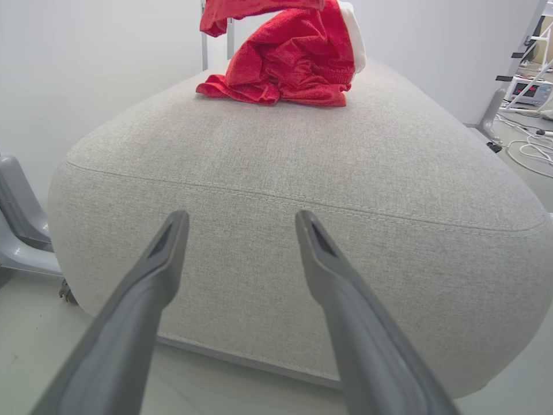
(1) The point at [298, 291] and the red soft clothing at [285, 64]: distance? Tell me briefly.
Solution: 27 cm
(2) Estimate the true distance between the point at [524, 340] and the point at [386, 49]. Tell me briefly.
Solution: It's about 126 cm.
(3) Depth to the red soft clothing at [285, 64], please. Tell me briefly.
Solution: It's 35 cm away.
(4) For the point at [241, 30] and the point at [135, 176], which is farther from the camera? Tell me briefly.
Solution: The point at [241, 30] lies farther out.
(5) How far away does the point at [524, 340] sit from the point where this was shot? Tell me briefly.
Solution: Roughly 27 cm.
